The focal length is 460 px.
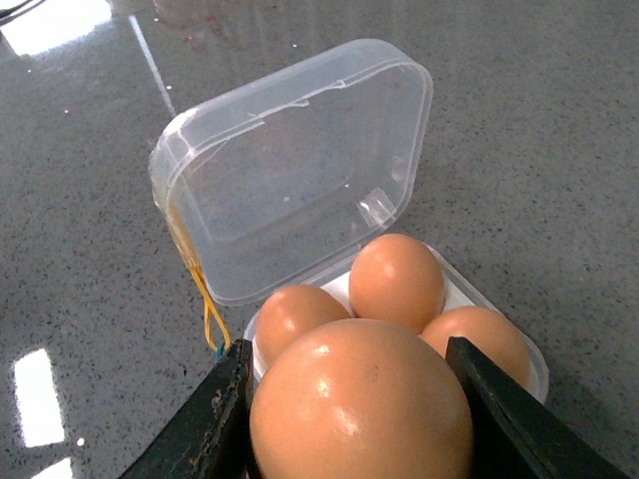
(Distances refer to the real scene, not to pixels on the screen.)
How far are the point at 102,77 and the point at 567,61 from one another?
437 mm

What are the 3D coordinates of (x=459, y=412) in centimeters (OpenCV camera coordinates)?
(2.4, 2.9, 7.7)

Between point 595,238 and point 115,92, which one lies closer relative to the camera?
point 595,238

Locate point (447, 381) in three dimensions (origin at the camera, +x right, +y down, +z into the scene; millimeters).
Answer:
(22, 25, 80)

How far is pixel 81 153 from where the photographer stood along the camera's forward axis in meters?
0.382

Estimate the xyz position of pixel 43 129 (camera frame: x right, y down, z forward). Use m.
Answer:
(-0.260, -0.104, 0.420)

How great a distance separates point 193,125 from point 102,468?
0.555 ft

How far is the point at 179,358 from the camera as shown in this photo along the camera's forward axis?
0.236 m

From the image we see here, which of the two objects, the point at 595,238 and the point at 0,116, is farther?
the point at 0,116

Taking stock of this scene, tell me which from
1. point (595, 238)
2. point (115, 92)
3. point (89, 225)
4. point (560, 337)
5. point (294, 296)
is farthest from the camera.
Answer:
point (115, 92)

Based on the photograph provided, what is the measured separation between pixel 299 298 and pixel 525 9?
40.0 centimetres

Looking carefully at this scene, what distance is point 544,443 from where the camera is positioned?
6.8 cm

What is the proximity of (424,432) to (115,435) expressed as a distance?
19.3 centimetres

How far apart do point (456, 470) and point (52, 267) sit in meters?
0.300

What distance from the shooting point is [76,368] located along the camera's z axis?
0.791 feet

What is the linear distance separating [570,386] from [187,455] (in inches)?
7.51

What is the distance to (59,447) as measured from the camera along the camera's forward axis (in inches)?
8.37

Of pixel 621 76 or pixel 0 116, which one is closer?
pixel 621 76

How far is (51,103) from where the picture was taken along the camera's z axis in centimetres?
45.1

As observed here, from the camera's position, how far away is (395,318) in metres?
0.185

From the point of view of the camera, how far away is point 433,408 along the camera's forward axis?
0.075 meters

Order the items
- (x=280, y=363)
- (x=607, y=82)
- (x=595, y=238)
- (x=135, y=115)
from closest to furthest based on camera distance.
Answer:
(x=280, y=363)
(x=595, y=238)
(x=607, y=82)
(x=135, y=115)

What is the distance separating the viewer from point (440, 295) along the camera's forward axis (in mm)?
190
